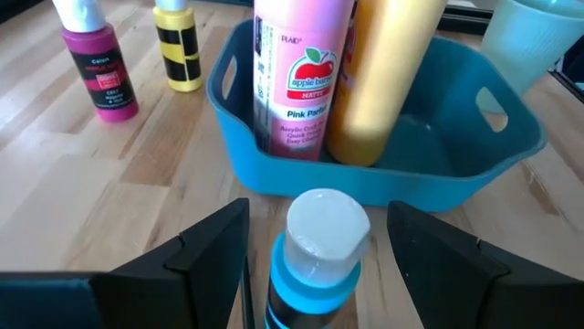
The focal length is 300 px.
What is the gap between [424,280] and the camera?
0.082 meters

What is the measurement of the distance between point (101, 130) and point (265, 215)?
163 millimetres

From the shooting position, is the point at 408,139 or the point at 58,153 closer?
the point at 58,153

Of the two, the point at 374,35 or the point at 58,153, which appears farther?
the point at 58,153

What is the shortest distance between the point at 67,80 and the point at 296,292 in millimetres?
324

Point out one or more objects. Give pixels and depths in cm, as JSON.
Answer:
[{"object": "magenta bottle", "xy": [96, 59], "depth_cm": 21.7}, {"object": "pink bottle", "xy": [297, 78], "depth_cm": 15.2}, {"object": "yellow bottle", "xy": [379, 78], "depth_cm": 18.7}, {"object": "small blue bottle", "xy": [314, 247], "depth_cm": 8.5}]

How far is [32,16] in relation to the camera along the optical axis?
0.376 meters

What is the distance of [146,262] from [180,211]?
0.489ft

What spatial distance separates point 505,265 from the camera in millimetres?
61

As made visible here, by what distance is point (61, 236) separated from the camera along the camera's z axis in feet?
0.597

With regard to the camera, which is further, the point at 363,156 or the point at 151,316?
the point at 363,156

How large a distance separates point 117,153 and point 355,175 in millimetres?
187

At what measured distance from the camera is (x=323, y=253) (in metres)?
0.084

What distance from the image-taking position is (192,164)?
23.4 cm

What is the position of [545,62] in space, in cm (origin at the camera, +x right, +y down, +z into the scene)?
(23.8, -9.9, 27.7)

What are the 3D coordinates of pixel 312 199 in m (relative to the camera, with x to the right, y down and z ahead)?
(0.006, 0.011, 0.096)

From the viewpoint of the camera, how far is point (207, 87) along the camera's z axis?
16.8 centimetres

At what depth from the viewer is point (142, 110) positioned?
0.273m
